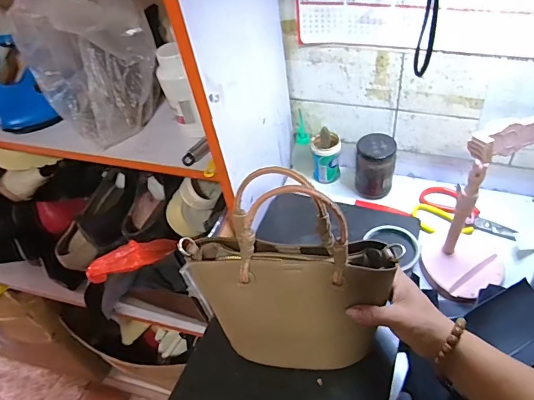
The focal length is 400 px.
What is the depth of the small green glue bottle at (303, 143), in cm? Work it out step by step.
Endpoints: (300, 109), (300, 173)
Actual size ≈ 12.0 cm
Size in pixels = 173 − 109 = 64 px
Depth = focal length × actual size / size in pixels = 400 × 12.0 / 64 = 75.0 cm
